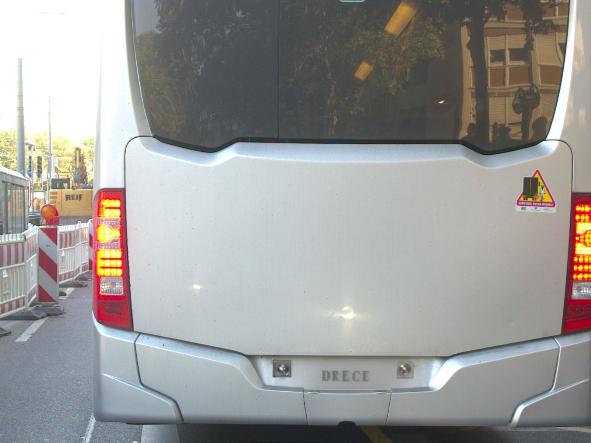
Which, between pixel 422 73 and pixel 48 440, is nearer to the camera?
pixel 422 73

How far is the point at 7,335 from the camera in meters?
14.1

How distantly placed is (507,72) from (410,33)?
0.51 meters

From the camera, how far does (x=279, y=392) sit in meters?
6.06

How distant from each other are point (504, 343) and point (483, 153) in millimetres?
910

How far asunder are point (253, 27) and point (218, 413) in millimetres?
1843

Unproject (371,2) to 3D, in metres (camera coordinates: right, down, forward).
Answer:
(0.37, -1.04, 6.06)

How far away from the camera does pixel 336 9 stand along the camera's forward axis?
19.8 feet

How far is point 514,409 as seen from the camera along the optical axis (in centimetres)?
607

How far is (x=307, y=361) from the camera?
6.07 m

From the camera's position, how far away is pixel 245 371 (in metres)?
6.06

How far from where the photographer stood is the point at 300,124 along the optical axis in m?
6.07

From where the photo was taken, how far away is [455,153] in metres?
6.13

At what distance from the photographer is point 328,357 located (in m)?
6.08

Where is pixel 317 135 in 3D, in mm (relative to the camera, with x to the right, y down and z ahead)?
(107, -411, 6072)

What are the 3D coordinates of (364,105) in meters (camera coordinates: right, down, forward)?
(0.32, -0.55, 6.01)

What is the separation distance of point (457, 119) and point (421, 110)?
179mm

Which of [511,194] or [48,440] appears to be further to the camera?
[48,440]

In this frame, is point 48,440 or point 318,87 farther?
point 48,440

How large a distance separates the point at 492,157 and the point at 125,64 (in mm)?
1813

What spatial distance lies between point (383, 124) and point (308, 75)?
1.41ft
